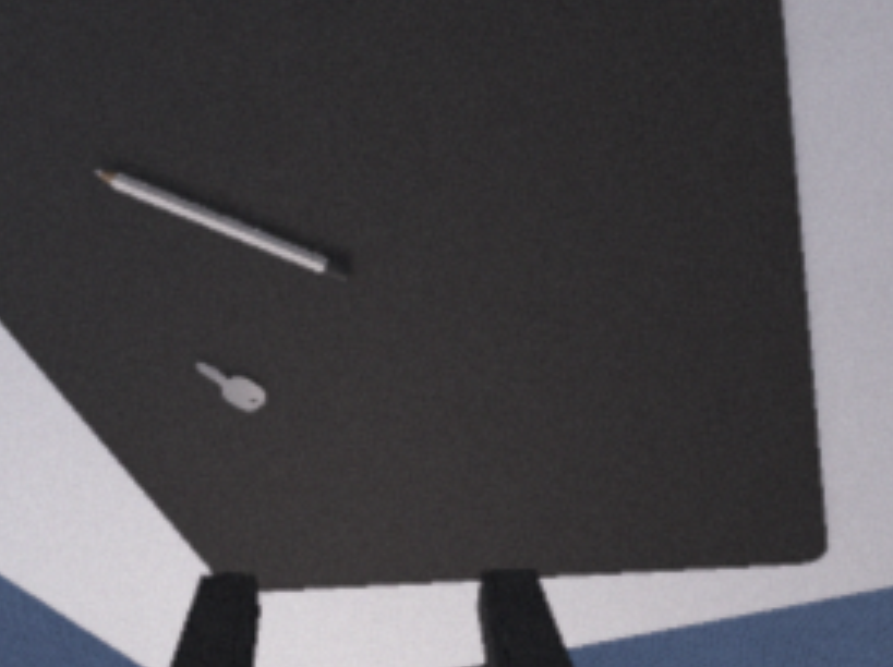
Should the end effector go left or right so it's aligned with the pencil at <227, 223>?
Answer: left
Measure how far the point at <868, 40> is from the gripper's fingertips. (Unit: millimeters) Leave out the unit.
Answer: 263
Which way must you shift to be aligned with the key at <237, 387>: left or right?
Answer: left
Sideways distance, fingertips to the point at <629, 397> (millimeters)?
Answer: right 141
